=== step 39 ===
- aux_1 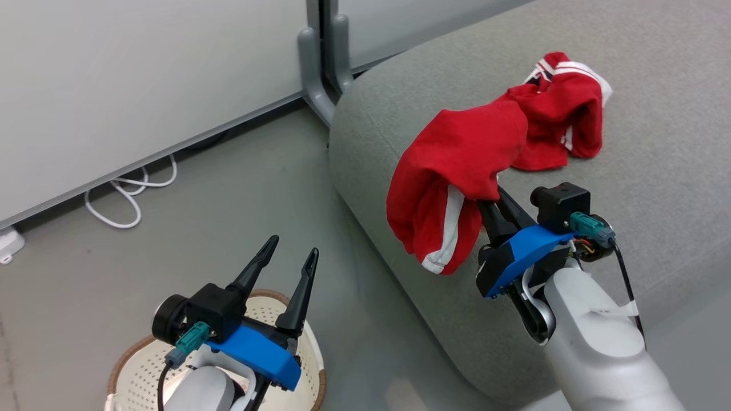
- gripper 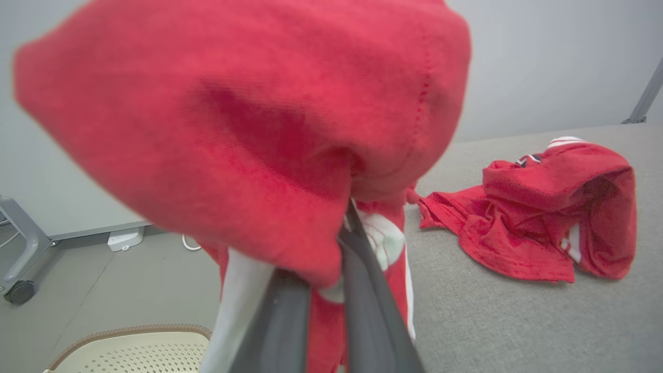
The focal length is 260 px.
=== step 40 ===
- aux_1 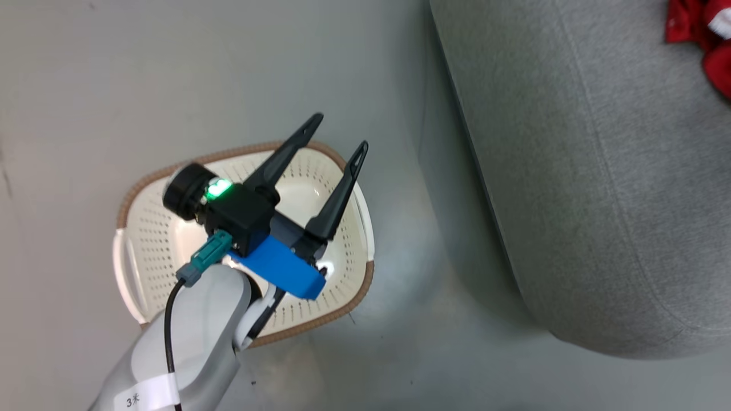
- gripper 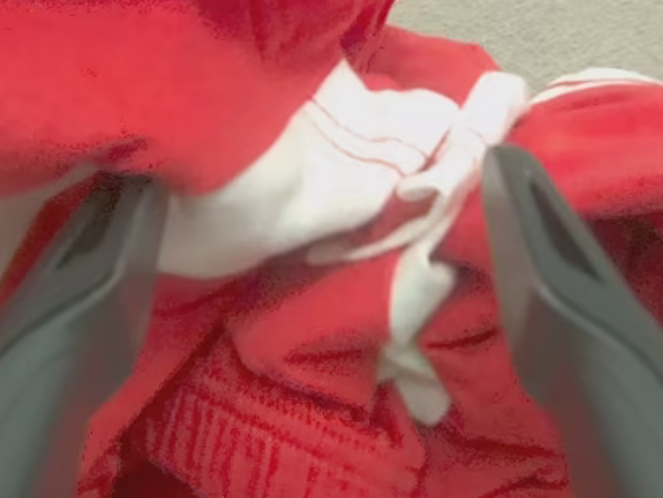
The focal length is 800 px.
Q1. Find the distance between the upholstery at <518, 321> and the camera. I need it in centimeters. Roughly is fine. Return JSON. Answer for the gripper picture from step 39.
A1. {"estimate_cm": 20}

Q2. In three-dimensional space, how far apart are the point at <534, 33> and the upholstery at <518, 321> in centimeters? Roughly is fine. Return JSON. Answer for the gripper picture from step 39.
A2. {"estimate_cm": 80}

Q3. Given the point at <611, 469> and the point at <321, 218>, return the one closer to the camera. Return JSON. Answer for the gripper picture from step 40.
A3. {"estimate": "point at <611, 469>"}

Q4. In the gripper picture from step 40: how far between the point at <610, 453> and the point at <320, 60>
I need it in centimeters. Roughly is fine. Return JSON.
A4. {"estimate_cm": 7}

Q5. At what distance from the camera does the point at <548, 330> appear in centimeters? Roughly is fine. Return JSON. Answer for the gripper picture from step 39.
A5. {"estimate_cm": 19}

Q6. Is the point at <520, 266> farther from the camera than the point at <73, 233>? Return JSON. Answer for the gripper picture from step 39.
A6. {"estimate": false}

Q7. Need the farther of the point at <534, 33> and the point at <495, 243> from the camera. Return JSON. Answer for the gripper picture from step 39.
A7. {"estimate": "point at <534, 33>"}

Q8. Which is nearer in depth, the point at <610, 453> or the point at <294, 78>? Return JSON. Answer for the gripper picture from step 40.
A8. {"estimate": "point at <610, 453>"}

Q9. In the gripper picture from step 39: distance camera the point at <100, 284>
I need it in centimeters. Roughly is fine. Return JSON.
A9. {"estimate_cm": 70}

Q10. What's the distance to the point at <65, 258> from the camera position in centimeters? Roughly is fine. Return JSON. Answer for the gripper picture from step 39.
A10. {"estimate_cm": 78}

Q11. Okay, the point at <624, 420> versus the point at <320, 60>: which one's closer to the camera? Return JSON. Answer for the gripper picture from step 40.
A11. {"estimate": "point at <624, 420>"}

